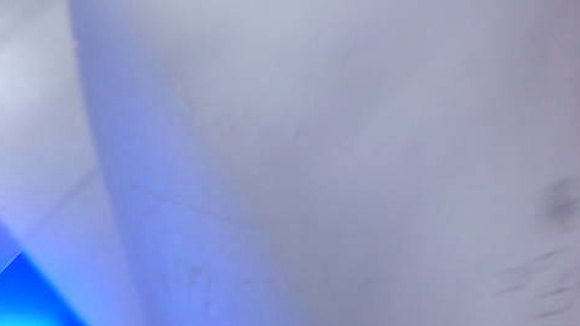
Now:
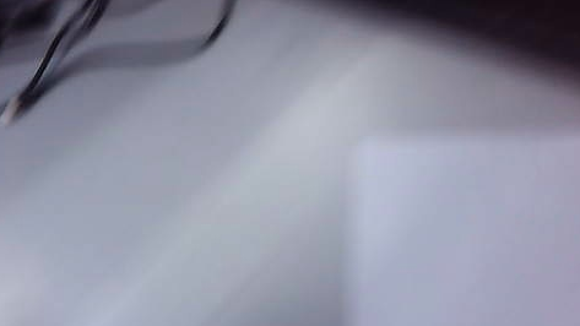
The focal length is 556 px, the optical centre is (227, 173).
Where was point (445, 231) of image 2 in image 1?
out of view
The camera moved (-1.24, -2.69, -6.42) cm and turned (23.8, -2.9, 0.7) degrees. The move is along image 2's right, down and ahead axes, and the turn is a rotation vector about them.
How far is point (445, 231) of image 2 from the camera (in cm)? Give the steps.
Match in image 1: out of view, so can't triangulate
Depth ~ 29.5 cm
